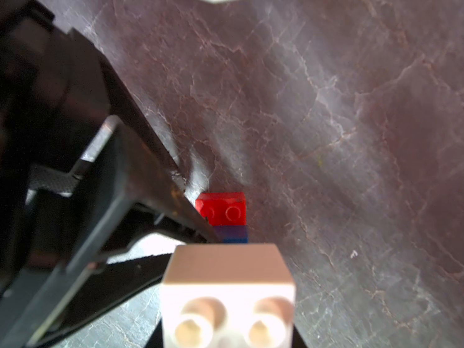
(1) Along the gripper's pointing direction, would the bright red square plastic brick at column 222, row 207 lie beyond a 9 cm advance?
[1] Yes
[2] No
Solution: 2
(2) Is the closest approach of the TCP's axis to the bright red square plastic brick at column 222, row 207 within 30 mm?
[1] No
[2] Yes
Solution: 2
